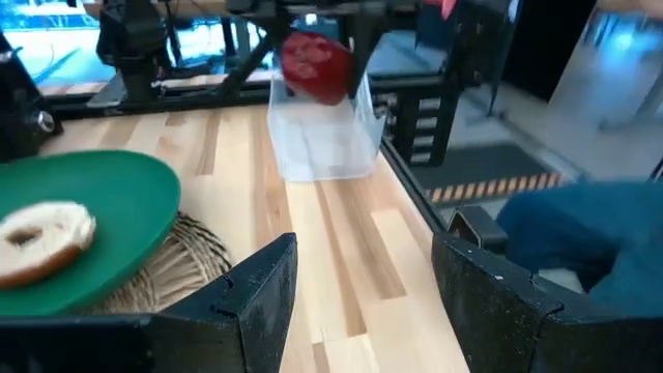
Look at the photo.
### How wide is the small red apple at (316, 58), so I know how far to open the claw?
about 6.1 centimeters

